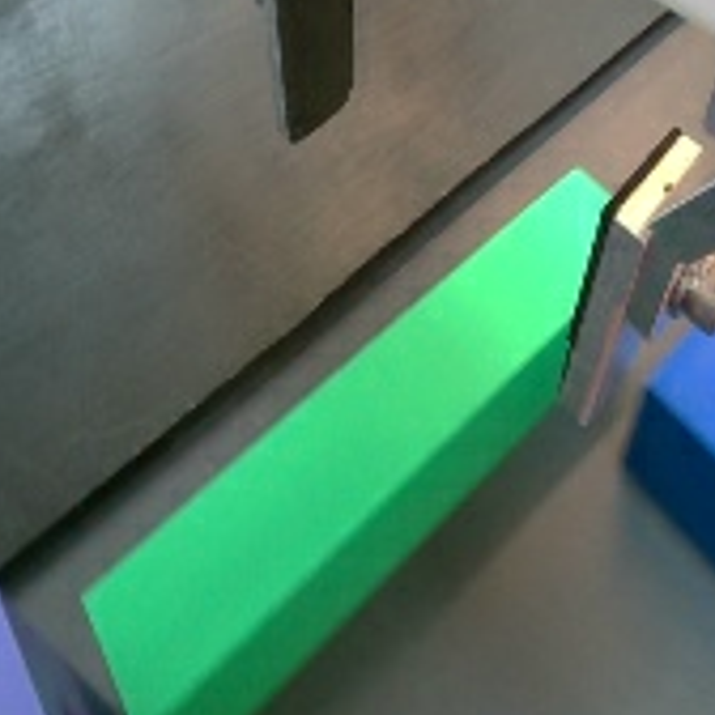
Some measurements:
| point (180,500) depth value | 0.24 m |
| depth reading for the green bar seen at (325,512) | 0.19 m |
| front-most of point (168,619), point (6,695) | Point (6,695) |
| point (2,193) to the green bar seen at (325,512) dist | 0.14 m |
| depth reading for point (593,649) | 0.20 m |
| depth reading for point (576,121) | 0.32 m |
